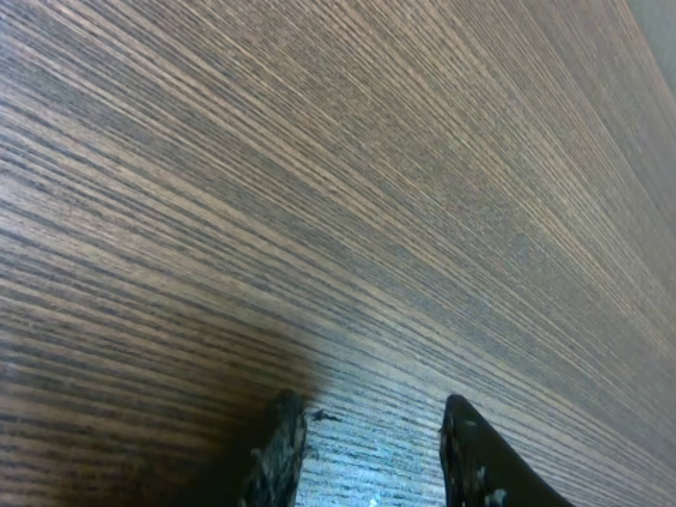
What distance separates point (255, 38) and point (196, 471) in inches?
3.66

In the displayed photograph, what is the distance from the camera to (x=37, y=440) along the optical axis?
0.08 meters

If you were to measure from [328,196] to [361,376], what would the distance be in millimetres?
46

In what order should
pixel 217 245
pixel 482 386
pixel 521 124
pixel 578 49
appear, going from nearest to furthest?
pixel 217 245, pixel 482 386, pixel 521 124, pixel 578 49

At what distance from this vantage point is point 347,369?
11.3 cm

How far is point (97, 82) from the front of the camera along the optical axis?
0.282 ft

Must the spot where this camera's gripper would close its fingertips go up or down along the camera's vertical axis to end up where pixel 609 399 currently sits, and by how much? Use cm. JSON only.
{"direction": "down", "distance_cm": 3.2}

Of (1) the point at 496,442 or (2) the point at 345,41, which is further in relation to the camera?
(2) the point at 345,41

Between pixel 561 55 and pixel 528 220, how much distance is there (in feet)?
0.28

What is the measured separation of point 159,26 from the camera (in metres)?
0.09

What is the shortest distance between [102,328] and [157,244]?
0.058 feet

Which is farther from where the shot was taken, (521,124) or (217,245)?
(521,124)

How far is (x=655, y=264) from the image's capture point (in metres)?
0.24

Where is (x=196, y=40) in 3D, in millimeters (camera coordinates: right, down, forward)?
(-29, -45, 98)

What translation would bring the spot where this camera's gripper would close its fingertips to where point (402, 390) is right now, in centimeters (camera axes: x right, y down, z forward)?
(1.1, 0.3, 2.8)

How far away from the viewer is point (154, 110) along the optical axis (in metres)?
0.09

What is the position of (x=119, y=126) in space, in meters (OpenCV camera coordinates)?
(-0.040, -0.024, 0.087)

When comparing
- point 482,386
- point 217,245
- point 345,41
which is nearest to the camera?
point 217,245

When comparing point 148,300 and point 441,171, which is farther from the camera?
point 441,171

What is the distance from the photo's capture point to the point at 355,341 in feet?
0.38

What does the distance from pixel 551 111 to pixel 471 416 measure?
0.15m

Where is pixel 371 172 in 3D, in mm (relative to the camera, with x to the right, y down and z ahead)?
(9, -22, 123)

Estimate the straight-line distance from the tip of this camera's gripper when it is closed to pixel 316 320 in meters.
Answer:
0.03

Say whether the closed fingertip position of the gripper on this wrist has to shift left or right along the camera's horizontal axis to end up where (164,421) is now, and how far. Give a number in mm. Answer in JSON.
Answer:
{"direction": "left", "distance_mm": 39}

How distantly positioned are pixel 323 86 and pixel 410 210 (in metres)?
0.04

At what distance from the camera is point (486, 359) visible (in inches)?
5.74

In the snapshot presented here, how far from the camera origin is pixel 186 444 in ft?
0.29
